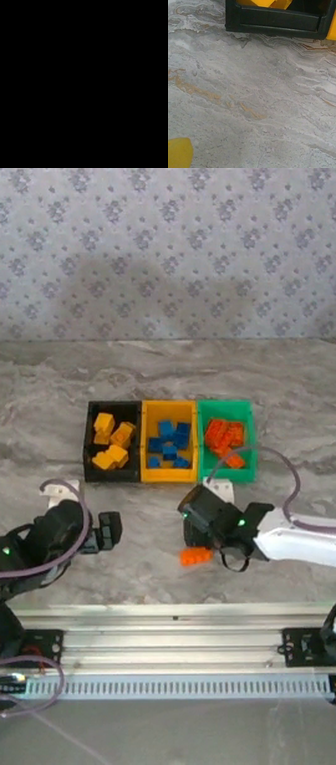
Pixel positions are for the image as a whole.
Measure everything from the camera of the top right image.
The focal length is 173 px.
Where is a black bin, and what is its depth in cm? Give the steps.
Location: (277, 19)
Opposite edges: (225, 8), (335, 8)
Apparent span = 335 − 225 = 110 px
Actual span ≈ 12.0 cm
Depth = focal length × actual span ÷ apparent span = 173 × 12.0 ÷ 110 = 18.9 cm
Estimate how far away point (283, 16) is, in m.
0.19
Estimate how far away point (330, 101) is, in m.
0.22
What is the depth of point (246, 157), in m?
0.18
